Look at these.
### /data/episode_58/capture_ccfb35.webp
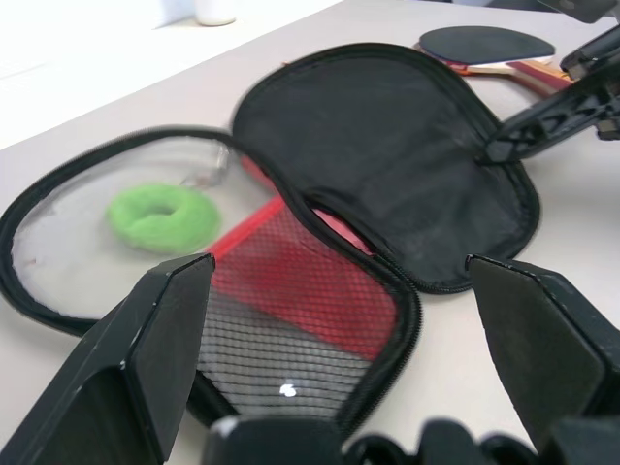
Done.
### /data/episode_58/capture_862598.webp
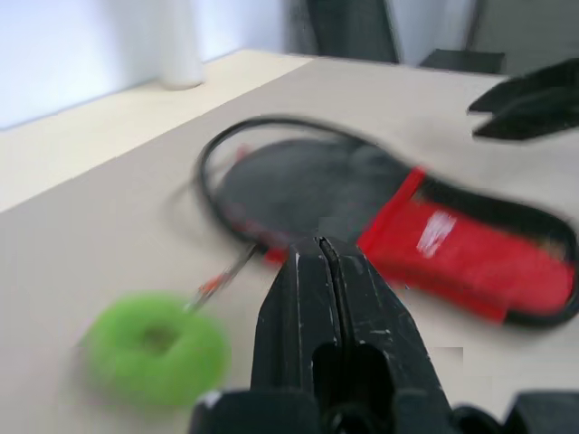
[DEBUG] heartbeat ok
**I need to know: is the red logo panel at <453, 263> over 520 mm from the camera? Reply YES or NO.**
NO

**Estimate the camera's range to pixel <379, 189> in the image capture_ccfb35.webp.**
269 mm

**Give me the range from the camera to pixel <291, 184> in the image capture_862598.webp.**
300 mm

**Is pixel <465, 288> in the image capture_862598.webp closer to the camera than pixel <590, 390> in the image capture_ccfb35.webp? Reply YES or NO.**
NO

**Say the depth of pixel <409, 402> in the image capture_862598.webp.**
54 mm

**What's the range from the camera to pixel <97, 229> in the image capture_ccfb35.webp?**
254 mm

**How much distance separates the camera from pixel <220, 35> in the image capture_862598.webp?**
723 mm

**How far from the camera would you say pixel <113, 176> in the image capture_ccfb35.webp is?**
299 mm

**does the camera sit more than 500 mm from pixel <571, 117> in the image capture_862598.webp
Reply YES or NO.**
NO

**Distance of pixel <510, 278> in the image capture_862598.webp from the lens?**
205 mm

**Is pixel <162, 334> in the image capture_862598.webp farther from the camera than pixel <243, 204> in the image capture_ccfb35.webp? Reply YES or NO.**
NO

